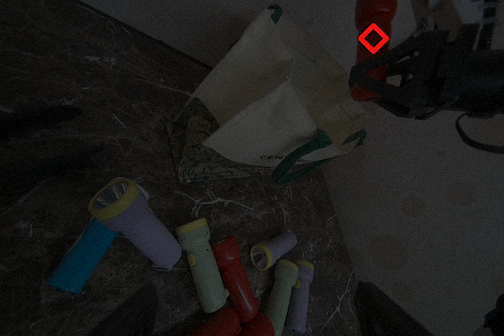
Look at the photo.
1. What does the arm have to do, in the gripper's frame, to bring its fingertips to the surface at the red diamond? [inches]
5.5 right, 4.8 up, 8.9 forward
